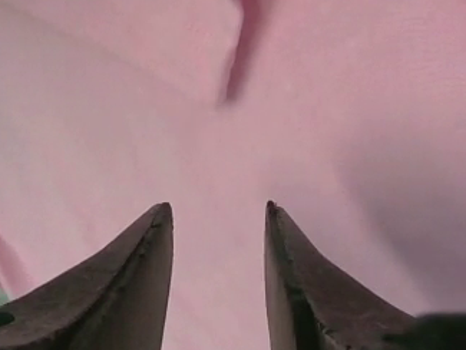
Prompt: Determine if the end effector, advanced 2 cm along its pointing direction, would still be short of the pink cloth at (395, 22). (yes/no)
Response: Yes

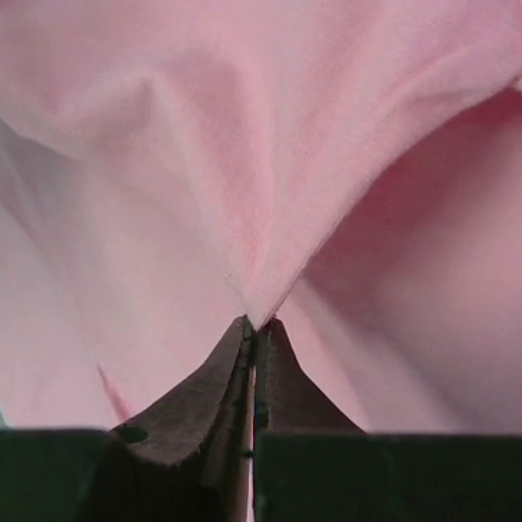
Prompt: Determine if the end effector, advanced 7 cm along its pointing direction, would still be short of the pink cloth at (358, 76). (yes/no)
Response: No

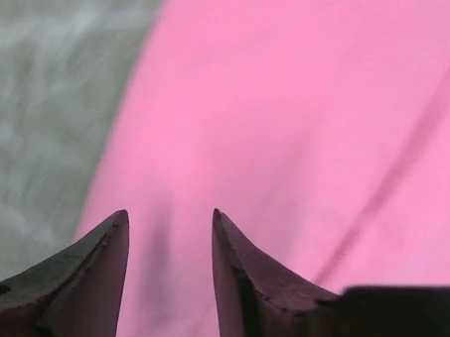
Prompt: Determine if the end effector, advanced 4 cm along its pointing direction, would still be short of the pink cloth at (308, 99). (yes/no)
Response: Yes

